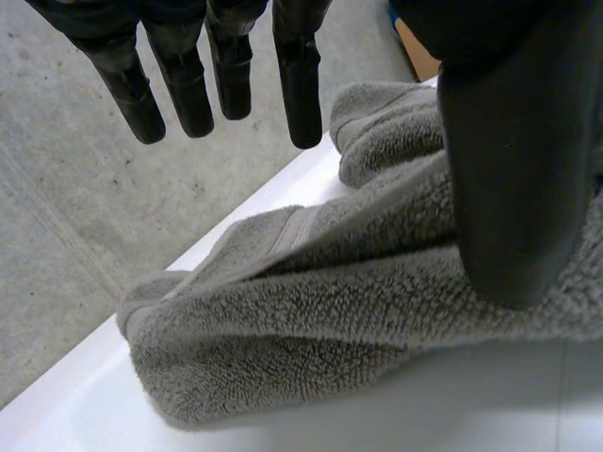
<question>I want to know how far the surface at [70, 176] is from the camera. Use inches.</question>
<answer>20.3 inches</answer>
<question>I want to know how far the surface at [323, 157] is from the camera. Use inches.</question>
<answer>29.0 inches</answer>
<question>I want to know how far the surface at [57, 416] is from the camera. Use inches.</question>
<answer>12.8 inches</answer>
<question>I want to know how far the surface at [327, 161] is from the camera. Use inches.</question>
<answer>27.8 inches</answer>
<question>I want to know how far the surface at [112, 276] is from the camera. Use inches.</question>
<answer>21.0 inches</answer>
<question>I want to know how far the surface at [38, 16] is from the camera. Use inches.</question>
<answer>20.6 inches</answer>
